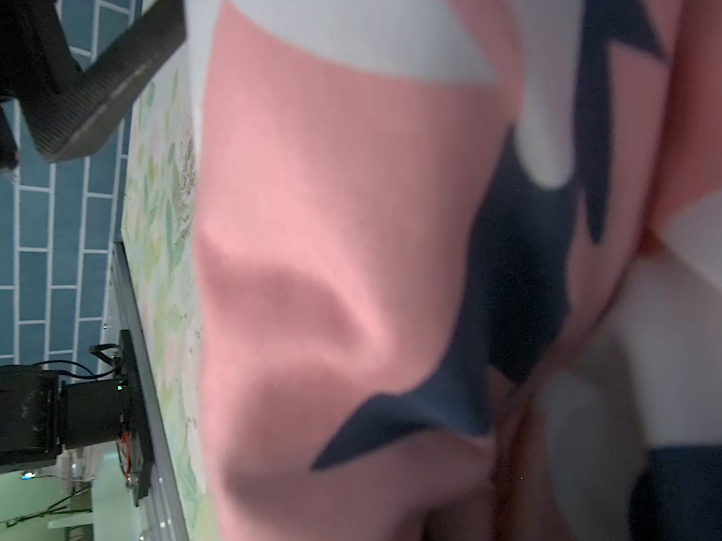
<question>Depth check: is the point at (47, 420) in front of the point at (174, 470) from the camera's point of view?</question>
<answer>No.</answer>
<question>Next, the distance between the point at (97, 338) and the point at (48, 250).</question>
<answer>181mm.</answer>
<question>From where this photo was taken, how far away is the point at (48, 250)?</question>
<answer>579mm.</answer>
